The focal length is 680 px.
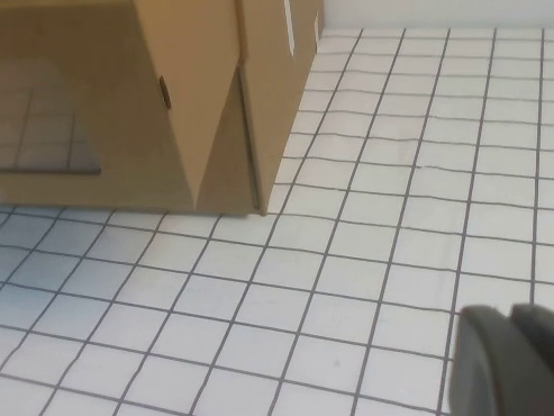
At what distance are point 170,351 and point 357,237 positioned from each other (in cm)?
16.6

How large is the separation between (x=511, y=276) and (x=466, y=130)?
17.7 cm

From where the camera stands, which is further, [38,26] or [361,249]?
[361,249]

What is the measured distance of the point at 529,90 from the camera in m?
0.646

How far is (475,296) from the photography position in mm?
463

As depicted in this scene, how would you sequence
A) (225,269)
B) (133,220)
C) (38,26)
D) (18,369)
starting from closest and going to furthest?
1. (38,26)
2. (18,369)
3. (225,269)
4. (133,220)

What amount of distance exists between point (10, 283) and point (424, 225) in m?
0.322

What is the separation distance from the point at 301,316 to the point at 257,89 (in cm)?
16.8

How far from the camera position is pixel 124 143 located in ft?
1.101

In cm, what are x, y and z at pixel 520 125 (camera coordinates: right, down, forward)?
(21.0, -7.1, 60.5)

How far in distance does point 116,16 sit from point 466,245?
317 millimetres

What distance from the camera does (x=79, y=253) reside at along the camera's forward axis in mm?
540

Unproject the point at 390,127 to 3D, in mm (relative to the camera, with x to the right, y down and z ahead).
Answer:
(103, -73, 626)

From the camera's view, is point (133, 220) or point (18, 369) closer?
point (18, 369)

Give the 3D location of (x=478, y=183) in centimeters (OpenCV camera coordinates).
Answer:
(15.9, -1.9, 55.2)

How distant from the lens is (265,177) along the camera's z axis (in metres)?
0.548

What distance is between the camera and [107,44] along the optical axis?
0.292 metres

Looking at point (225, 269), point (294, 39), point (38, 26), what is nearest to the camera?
point (38, 26)

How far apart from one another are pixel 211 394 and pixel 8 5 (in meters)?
0.256

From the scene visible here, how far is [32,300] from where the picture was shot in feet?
1.657

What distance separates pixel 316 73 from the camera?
717mm

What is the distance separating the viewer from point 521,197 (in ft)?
1.750

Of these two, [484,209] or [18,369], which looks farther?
[484,209]
